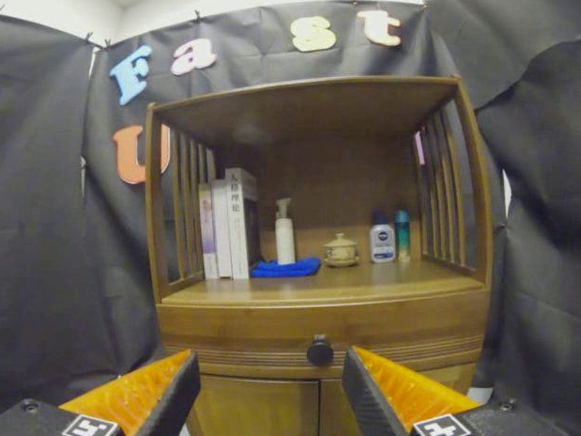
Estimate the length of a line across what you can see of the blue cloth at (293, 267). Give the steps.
Physical size ≈ 18.3 cm
Endpoints: (250, 271), (319, 265)
Size in the image = √((319 − 250)² + (271 − 265)²) = 69 px
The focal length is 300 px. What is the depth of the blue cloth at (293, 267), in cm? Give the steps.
Distance from the camera = focal length × physical size / size in the image = 300 × 18.3 / 69 = 79.6 cm
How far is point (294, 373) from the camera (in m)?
0.448
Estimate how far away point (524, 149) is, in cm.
68.1
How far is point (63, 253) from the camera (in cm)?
115.0
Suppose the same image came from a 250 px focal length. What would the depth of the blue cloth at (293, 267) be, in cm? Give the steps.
Distance from the camera = focal length × physical size / size in the image = 250 × 18.3 / 69 = 66.3 cm
